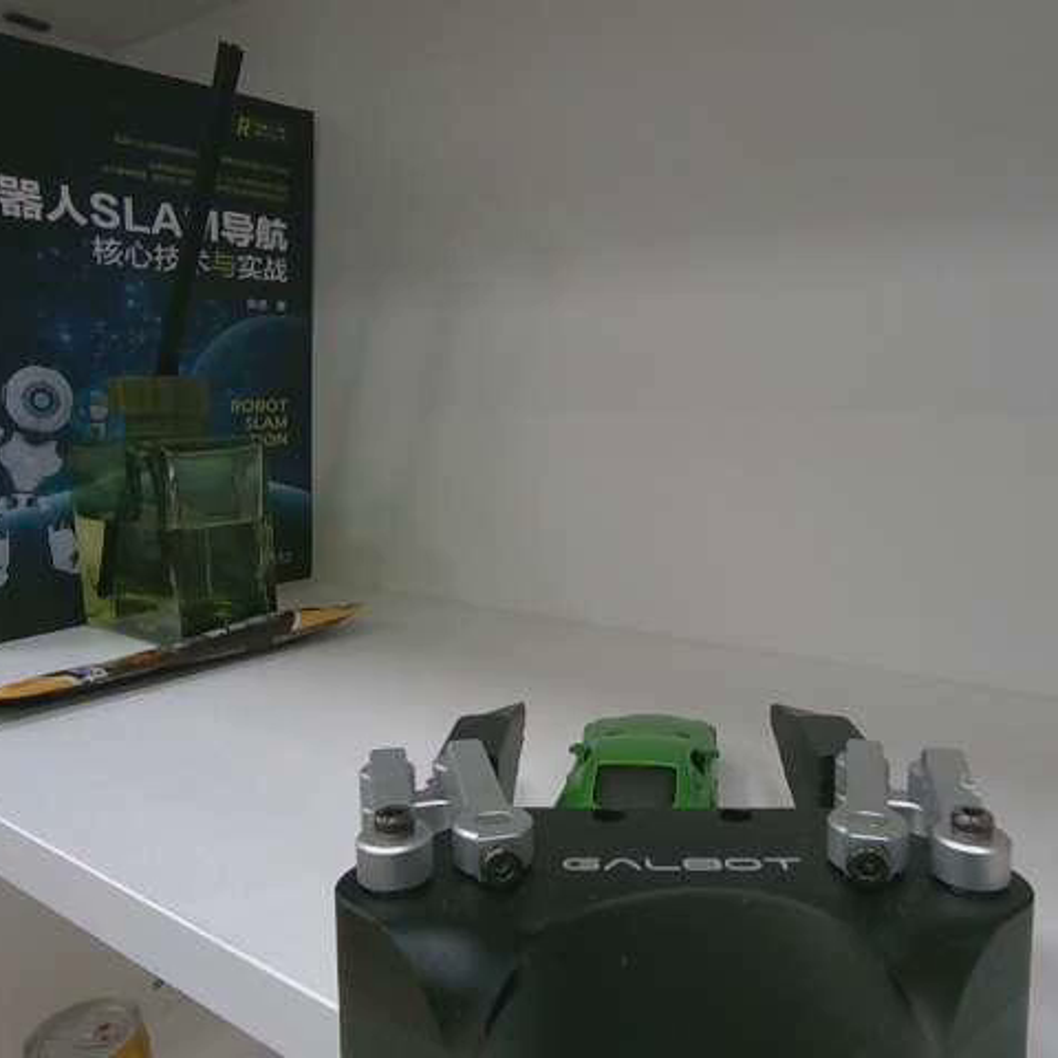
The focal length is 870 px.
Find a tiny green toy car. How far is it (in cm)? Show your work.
Pixel: (635, 761)
Edge pixels: (576, 761), (713, 761)
Span in pixels = 713 - 576 = 137 px
Physical span ~ 3.4 cm
Distance = focal length * physical span / span in pixels = 870 * 3.4 / 137 = 21.6 cm
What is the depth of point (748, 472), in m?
0.355
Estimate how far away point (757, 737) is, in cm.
28.1
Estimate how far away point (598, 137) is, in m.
0.371
